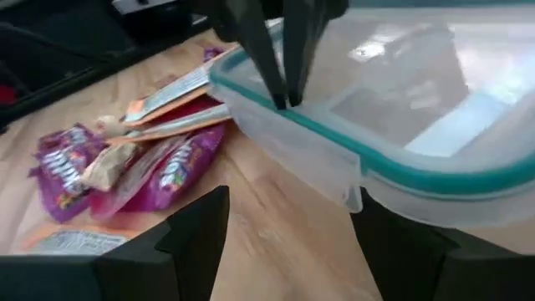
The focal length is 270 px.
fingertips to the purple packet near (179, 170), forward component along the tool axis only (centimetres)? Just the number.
7.7

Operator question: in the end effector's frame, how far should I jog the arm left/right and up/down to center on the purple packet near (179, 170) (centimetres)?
7.0 to the left, then 2.4 down

